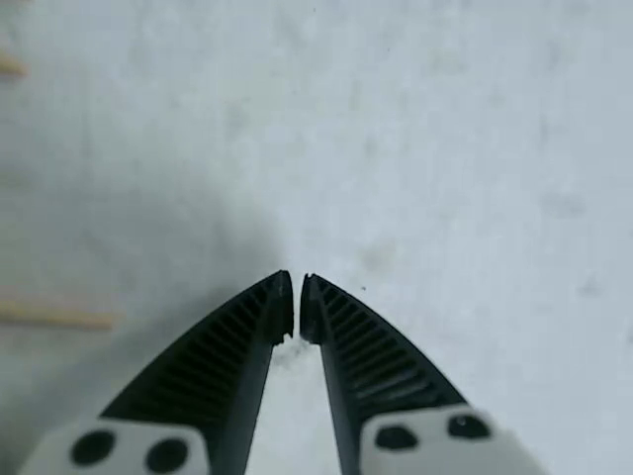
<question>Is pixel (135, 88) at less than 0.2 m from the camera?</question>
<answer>yes</answer>
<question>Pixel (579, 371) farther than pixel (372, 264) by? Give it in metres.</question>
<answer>0.029 m</answer>
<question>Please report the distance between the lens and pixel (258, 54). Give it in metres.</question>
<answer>0.131 m</answer>
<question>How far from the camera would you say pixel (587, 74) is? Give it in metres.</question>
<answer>0.171 m</answer>
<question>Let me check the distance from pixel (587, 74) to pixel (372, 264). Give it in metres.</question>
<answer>0.114 m</answer>
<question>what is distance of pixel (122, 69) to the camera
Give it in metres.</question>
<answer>0.119 m</answer>
